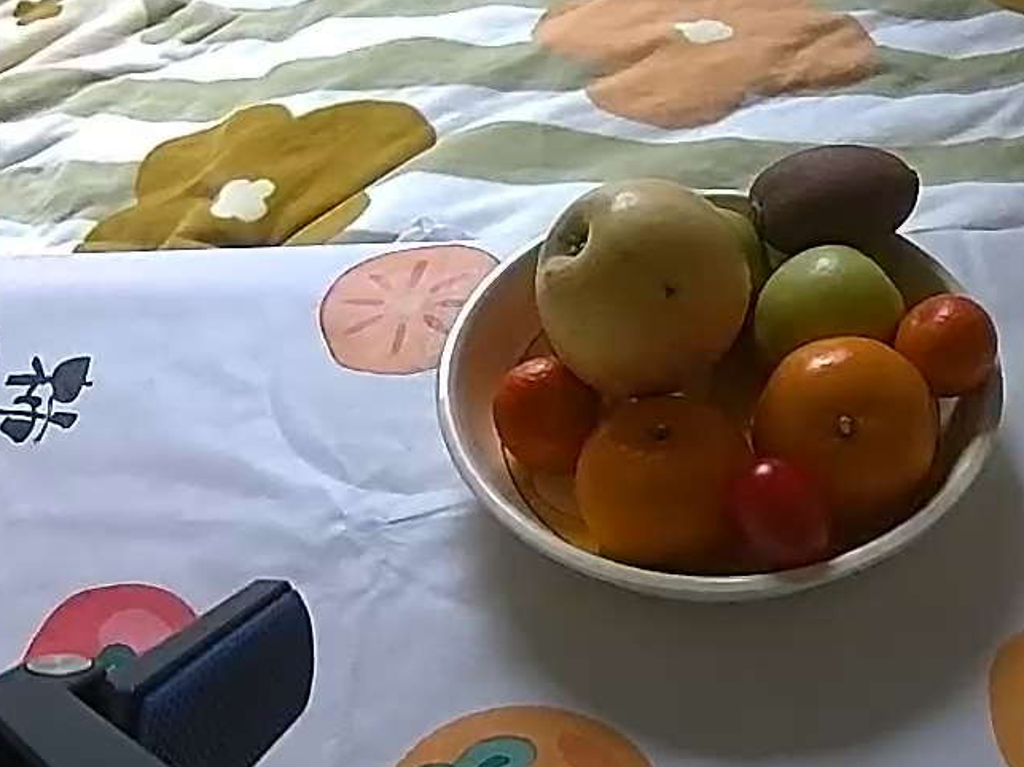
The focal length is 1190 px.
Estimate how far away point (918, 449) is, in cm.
38.0
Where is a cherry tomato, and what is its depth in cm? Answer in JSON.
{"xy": [782, 508], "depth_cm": 36.2}
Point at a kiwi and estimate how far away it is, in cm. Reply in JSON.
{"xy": [835, 194], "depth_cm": 45.1}
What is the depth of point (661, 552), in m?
0.374
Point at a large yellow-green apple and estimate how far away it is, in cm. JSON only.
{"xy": [644, 285], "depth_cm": 37.8}
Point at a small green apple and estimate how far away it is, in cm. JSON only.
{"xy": [830, 298], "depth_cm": 42.4}
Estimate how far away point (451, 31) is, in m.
1.042
